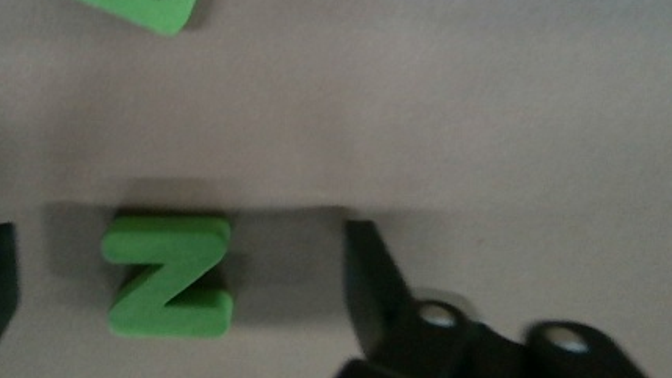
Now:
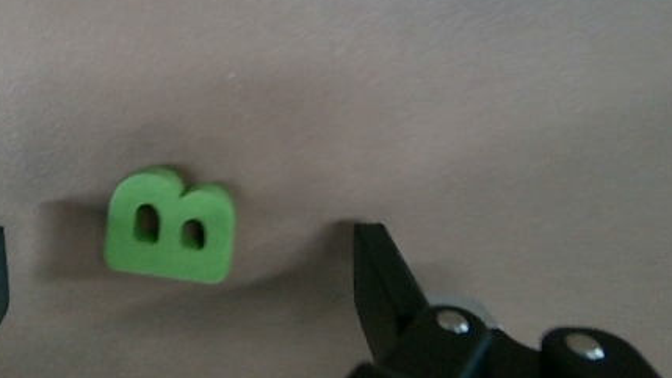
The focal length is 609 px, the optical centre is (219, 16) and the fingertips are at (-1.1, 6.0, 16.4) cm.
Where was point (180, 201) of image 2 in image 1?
out of view
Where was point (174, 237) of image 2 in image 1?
out of view
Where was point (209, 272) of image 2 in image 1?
[163, 21]
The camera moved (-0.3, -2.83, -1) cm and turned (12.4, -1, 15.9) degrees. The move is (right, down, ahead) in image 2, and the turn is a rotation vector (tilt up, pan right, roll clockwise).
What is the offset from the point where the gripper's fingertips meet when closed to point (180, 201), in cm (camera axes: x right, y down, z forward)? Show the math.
Match in image 1: out of view, so can't triangulate
Estimated depth ~ 15.2 cm
Right of the camera = (x - centre x) * depth / focal length = (180 - 219) * 15.2 / 609 = -1.0 cm
Down from the camera = (y - centre y) * depth / focal length = (201 - 16) * 15.2 / 609 = 4.6 cm
Offset = (right, down, depth) - fingertips = (-1.0, 4.6, 15.2) - (-1.1, 6.0, 16.4) = (0.1, -1.4, -1.2) cm
Between the fingers? maybe
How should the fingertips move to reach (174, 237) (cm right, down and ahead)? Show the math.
Match in image 1: out of view, so can't triangulate
Estimated depth ~ 15.1 cm
Right of the camera = (x - centre x) * depth / focal length = (174 - 219) * 15.1 / 609 = -1.1 cm
Down from the camera = (y - centre y) * depth / focal length = (237 - 16) * 15.1 / 609 = 5.5 cm
Offset = (right, down, depth) - fingertips = (-1.1, 5.5, 15.1) - (-1.1, 6.0, 16.4) = (0.0, -0.5, -1.3) cm
Between the fingers? yes
